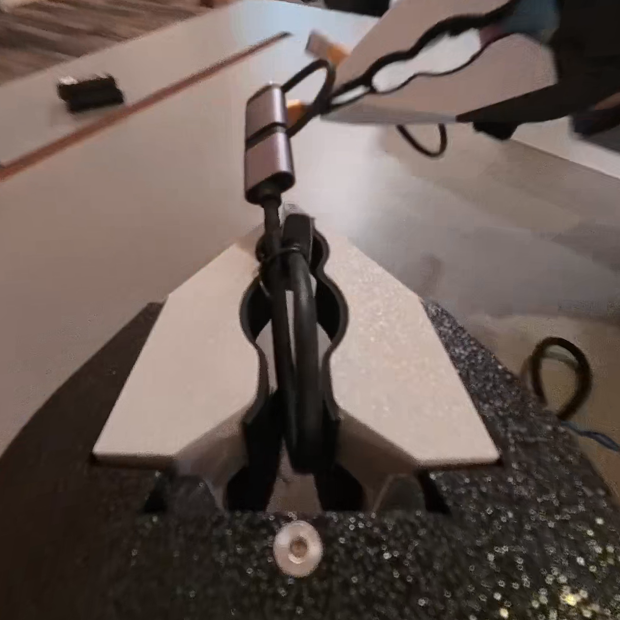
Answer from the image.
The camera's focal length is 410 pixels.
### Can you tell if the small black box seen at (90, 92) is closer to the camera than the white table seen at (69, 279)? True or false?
false

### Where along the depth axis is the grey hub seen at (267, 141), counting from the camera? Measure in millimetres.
It's about 119 millimetres away.

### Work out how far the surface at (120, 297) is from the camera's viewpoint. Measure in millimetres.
Roughly 239 millimetres from the viewpoint.

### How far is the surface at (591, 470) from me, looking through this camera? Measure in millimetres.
Its depth is about 67 millimetres.

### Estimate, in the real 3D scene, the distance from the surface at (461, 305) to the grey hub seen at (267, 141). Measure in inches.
Roughly 6.8 inches.

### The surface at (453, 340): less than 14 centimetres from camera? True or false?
true

